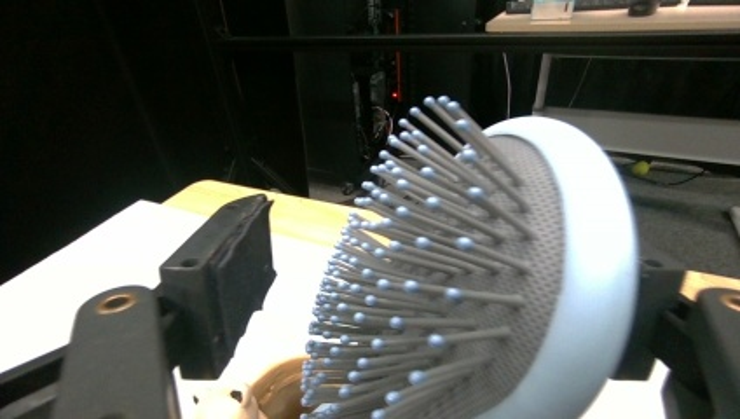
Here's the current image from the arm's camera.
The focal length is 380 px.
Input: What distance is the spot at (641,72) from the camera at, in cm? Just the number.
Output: 135.8
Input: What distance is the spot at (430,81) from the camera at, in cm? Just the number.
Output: 169.4
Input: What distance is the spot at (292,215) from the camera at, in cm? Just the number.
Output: 48.6
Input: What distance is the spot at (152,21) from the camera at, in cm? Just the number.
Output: 117.6
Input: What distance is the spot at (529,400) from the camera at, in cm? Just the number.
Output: 6.8
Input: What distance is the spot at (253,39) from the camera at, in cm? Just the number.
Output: 119.1
